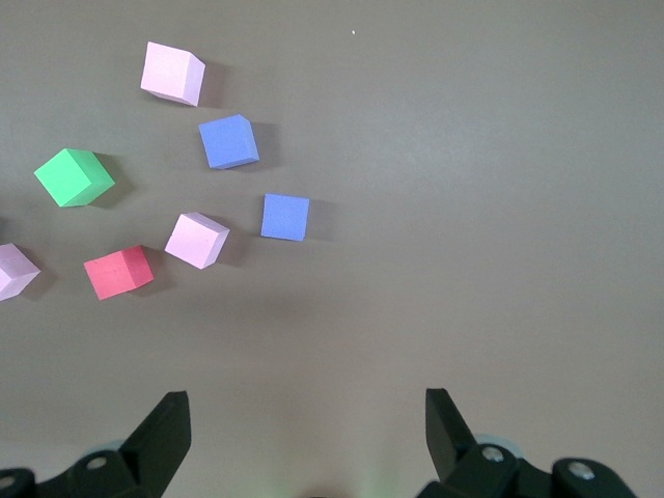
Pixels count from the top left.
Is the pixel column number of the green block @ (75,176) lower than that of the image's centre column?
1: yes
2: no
1
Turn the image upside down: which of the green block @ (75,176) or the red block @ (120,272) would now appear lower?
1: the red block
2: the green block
2
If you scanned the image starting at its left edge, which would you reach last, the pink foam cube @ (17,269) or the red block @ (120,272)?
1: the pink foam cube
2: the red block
2
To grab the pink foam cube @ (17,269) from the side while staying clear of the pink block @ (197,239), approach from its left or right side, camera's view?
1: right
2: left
2
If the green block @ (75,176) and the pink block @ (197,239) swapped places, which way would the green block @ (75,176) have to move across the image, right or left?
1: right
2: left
1
